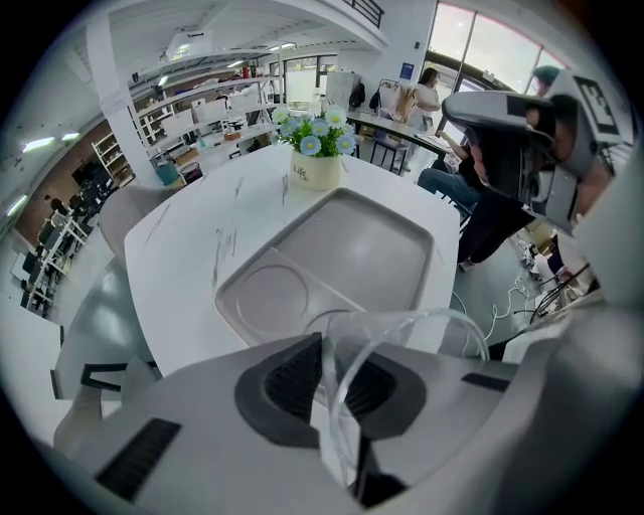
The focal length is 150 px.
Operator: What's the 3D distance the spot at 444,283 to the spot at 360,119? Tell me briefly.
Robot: Best guess: 164.0 cm.
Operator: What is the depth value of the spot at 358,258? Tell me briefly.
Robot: About 22.9 cm.
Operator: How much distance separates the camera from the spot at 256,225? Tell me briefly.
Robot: Roughly 26.7 cm from the viewpoint.
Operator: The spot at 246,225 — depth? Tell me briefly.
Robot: Somewhere near 26.6 cm.
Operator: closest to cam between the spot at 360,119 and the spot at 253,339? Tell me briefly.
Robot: Closer: the spot at 253,339
